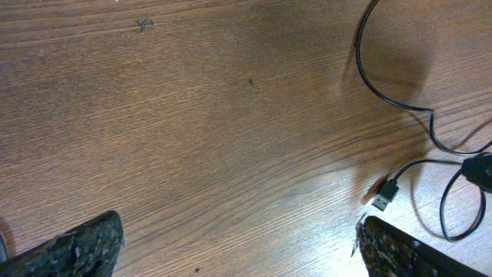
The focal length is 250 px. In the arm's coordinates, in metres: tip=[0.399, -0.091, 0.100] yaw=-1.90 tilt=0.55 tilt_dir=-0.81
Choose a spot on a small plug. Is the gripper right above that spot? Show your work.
Small plug: pixel (387, 193)
Going straight down, the gripper lands at: (208, 183)
Error right in the picture ~ 0.173 m
Error up in the picture ~ -0.015 m
Picture right, in the arm's axes = (cos(yaw), sin(yaw)) = (cos(-1.90), sin(-1.90)) = (-0.323, -0.946)
Picture up, in the arm's axes = (-sin(yaw), cos(yaw)) = (0.946, -0.323)
Move = error right * picture right + error up * picture up = 0.173 * (-0.323, -0.946) + (-0.015) * (0.946, -0.323) = (-0.070, -0.159) m
Goal = tip + move = (0.399, -0.091) + (-0.070, -0.159) = (0.329, -0.250) m
Length of the move = sqrt((-0.070)**2 + (-0.159)**2) = 0.174 m
Lined up (within 0.02 m)? 0.174 >= 0.02, so no
